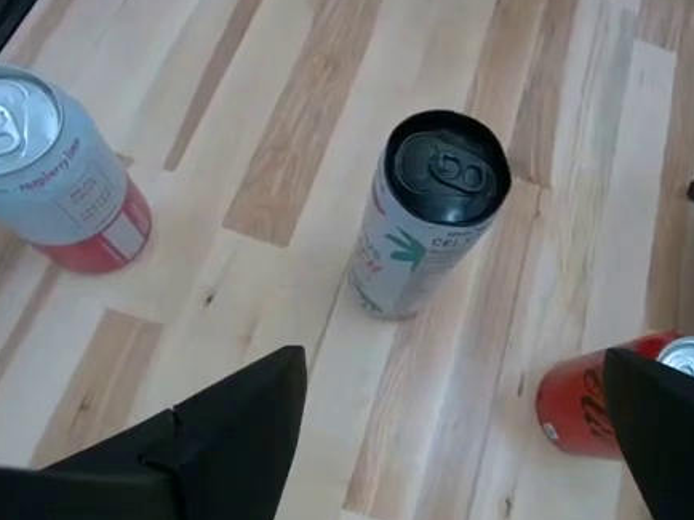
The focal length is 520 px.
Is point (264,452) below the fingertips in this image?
yes

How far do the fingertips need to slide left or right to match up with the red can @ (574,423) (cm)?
right 8.5 cm

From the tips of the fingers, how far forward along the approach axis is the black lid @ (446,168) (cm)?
12.2 cm

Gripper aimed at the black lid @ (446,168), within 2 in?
yes

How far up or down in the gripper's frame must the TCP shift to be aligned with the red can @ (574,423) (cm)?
down 12.6 cm

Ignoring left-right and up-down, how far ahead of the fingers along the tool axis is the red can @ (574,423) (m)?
0.155 m

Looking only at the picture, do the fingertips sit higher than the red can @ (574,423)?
yes

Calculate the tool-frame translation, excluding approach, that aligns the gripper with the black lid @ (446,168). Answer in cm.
right 0.5 cm, up 2.3 cm

